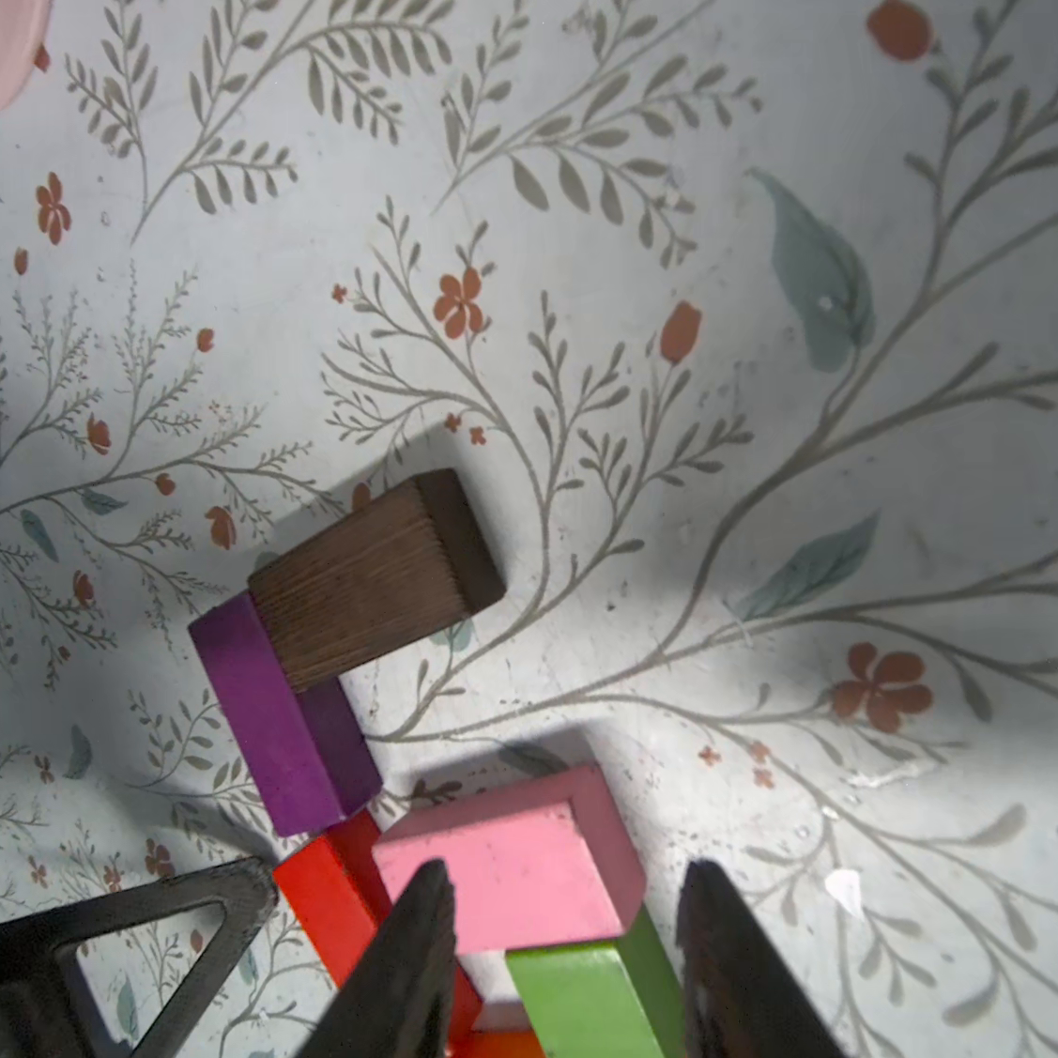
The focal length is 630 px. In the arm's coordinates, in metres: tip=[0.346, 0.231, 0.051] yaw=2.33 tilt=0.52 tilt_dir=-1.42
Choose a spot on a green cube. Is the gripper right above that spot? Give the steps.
Green cube: pixel (594, 998)
Going straight down, the gripper lands at: (663, 763)
Error right in the picture ≈ -0.009 m
Error up in the picture ≈ -0.044 m
Picture right, in the arm's axes = (cos(yaw), sin(yaw)) = (cos(2.33), sin(2.33)) = (-0.688, 0.725)
Picture up, in the arm's axes = (-sin(yaw), cos(yaw)) = (-0.725, -0.688)
Move = error right * picture right + error up * picture up = -0.009 * (-0.688, 0.725) + (-0.044) * (-0.725, -0.688) = (0.038, 0.024) m
Goal = tip + move = (0.346, 0.231) + (0.038, 0.024) = (0.384, 0.255) m
Length of the move = sqrt(0.038^2 + 0.024^2) = 0.045 m
Lined up (within 0.02 m)? 0.045 >= 0.02, so no
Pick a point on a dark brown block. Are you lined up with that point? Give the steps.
Dark brown block: pixel (374, 577)
Going straight down, the gripper lands at: (663, 763)
Error right in the picture ≈ -0.060 m
Error up in the picture ≈ 0.035 m
Picture right, in the arm's axes = (cos(yaw), sin(yaw)) = (cos(2.33), sin(2.33)) = (-0.688, 0.725)
Picture up, in the arm's axes = (-sin(yaw), cos(yaw)) = (-0.725, -0.688)
Move = error right * picture right + error up * picture up = -0.060 * (-0.688, 0.725) + 0.035 * (-0.725, -0.688) = (0.016, -0.068) m
Goal = tip + move = (0.346, 0.231) + (0.016, -0.068) = (0.362, 0.163) m
Length of the move = sqrt(0.016^2 + (-0.068)^2) = 0.070 m
Lined up (within 0.02 m)? 0.070 >= 0.02, so no
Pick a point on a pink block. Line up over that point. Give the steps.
Pink block: pixel (512, 881)
Going straight down, the gripper lands at: (663, 763)
Error right in the picture ≈ -0.027 m
Error up in the picture ≈ -0.024 m
Picture right, in the arm's axes = (cos(yaw), sin(yaw)) = (cos(2.33), sin(2.33)) = (-0.688, 0.725)
Picture up, in the arm's axes = (-sin(yaw), cos(yaw)) = (-0.725, -0.688)
Move = error right * picture right + error up * picture up = -0.027 * (-0.688, 0.725) + (-0.024) * (-0.725, -0.688) = (0.036, -0.003) m
Goal = tip + move = (0.346, 0.231) + (0.036, -0.003) = (0.382, 0.228) m
Length of the move = sqrt(0.036^2 + (-0.003)^2) = 0.036 m
Lined up already (within 0.02 m)? 0.036 >= 0.02, so no
